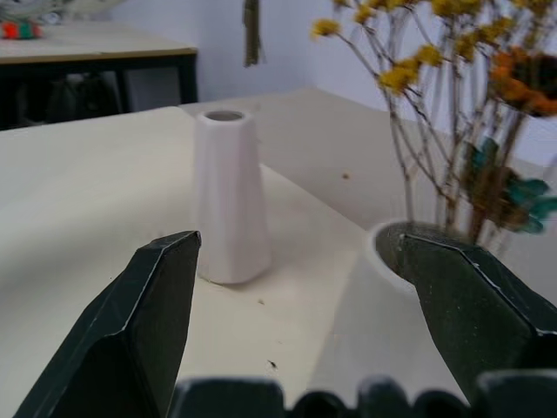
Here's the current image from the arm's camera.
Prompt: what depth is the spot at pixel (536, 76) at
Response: 119 mm

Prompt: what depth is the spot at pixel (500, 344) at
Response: 64 mm

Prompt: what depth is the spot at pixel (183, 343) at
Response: 80 mm

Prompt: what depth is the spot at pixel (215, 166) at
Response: 273 mm

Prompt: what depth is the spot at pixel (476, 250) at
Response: 77 mm

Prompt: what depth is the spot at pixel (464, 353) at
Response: 73 mm

